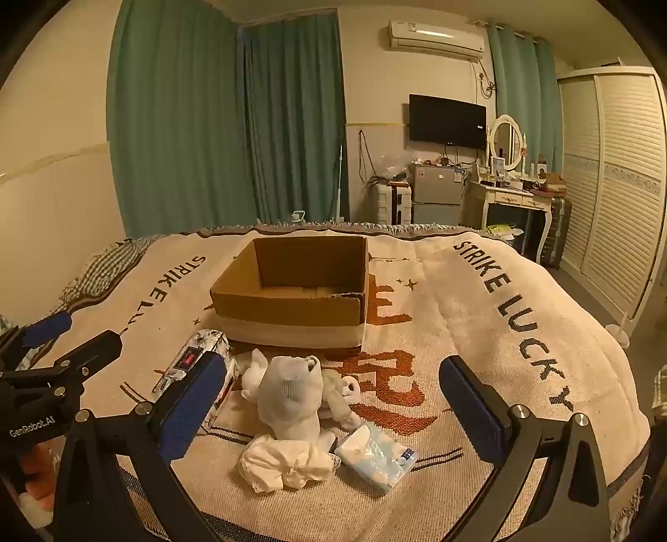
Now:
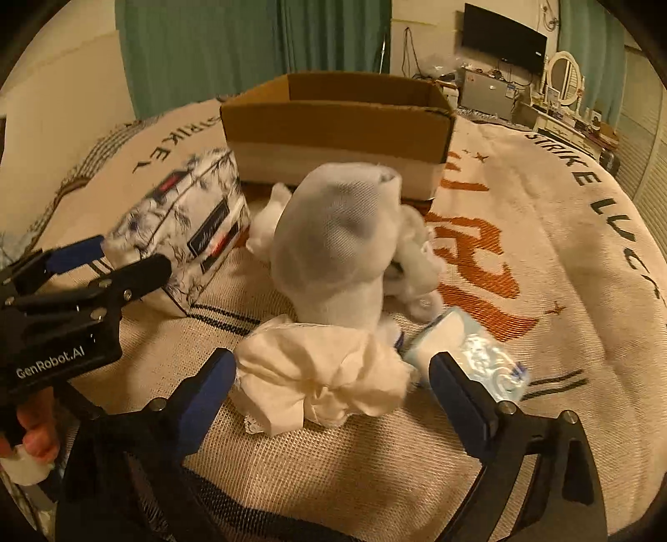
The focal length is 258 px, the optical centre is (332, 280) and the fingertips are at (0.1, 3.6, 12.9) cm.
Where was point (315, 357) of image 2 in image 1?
[285, 455]
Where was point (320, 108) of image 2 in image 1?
[276, 302]
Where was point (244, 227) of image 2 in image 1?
[237, 377]
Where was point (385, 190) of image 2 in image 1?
[310, 376]
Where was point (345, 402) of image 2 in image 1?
[303, 475]
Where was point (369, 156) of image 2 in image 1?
[312, 328]
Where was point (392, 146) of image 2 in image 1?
[326, 321]
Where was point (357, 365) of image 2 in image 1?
[305, 458]
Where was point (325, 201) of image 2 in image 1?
[280, 387]
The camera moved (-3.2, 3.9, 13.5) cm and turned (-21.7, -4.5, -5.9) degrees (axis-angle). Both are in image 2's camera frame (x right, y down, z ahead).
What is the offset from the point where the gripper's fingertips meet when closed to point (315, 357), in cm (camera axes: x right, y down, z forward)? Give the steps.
Match in image 1: (285, 455)
Lens distortion: too large to triangulate
Depth by eye ≈ 10.7 cm
Right of the camera = (x − centre x) × depth ÷ focal length = (315 − 332) × 10.7 ÷ 258 = -0.7 cm
Down from the camera = (y − centre y) × depth ÷ focal length = (357 − 280) × 10.7 ÷ 258 = 3.2 cm
Offset = (right, down, depth) − fingertips = (-0.7, 3.2, 10.7) − (0.1, 3.6, 12.9) = (-0.8, -0.4, -2.2) cm
Is that point where the fingertips would close? yes
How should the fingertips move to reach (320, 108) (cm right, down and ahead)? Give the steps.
Match in image 1: (276, 302)
Lens distortion: too large to triangulate
Depth by eye ≈ 17.2 cm
Right of the camera ≈ -1.0 cm
Down from the camera ≈ -13.6 cm
Offset = (right, down, depth) − fingertips = (-1.0, -13.6, 17.2) − (0.1, 3.6, 12.9) = (-1.1, -17.2, 4.3) cm
Is that point where the fingertips would close? no
